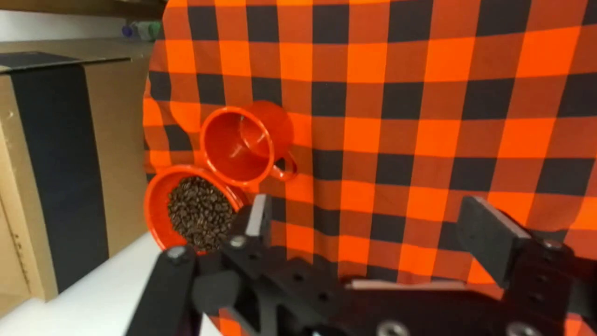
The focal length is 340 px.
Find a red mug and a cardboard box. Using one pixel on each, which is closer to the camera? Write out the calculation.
Red mug: pixel (275, 126), depth ≈ 37.7 cm
Cardboard box: pixel (116, 154), depth ≈ 61.0 cm
Depths: 37.7 < 61.0
Answer: red mug
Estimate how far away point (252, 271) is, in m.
0.10
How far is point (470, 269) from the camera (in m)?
0.41
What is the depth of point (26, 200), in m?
0.48
